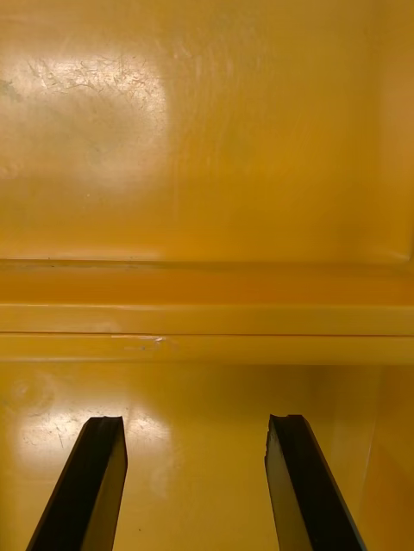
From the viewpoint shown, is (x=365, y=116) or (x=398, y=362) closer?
(x=398, y=362)

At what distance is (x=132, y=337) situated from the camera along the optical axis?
0.521 ft

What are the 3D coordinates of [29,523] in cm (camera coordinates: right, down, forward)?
(-13.3, 20.1, 26.4)

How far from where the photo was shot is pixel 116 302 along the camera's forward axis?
6.18 inches

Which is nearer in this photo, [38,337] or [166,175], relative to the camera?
[38,337]

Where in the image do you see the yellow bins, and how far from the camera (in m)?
[208,173], 0.204 m

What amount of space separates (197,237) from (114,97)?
94mm

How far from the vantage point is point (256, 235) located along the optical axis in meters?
0.214

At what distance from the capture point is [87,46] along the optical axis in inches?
7.30

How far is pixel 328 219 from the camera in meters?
0.212

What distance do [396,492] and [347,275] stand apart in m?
0.158

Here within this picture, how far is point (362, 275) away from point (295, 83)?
11.9 cm

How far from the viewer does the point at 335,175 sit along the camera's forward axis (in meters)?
0.205

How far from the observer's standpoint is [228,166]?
0.203 m

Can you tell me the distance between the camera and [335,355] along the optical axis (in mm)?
163

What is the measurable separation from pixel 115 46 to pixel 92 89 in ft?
0.087

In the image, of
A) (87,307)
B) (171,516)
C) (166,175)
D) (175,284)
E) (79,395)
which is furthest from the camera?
(171,516)

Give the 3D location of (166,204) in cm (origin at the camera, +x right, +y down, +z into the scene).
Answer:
(-2.0, -3.8, 20.8)
